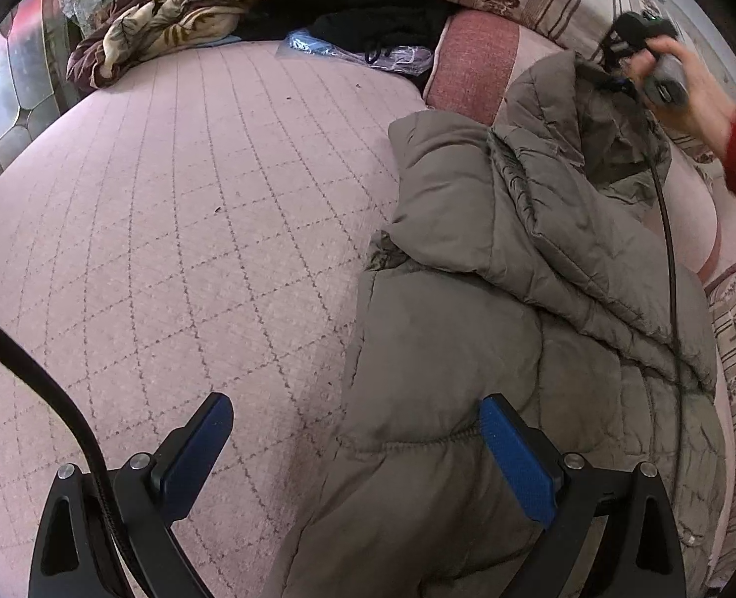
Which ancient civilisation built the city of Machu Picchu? The Inca
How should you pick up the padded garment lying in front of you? Pinch a thick fold of the fabric gently and lift slowly, so it doesn't snag or tear.
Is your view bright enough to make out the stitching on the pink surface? Yes, the light is soft but the stitched lines show clearly.
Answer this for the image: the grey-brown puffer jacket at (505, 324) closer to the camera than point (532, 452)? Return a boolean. False
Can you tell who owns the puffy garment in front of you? No, I can't tell.
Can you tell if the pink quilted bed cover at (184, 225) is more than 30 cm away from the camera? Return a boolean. False
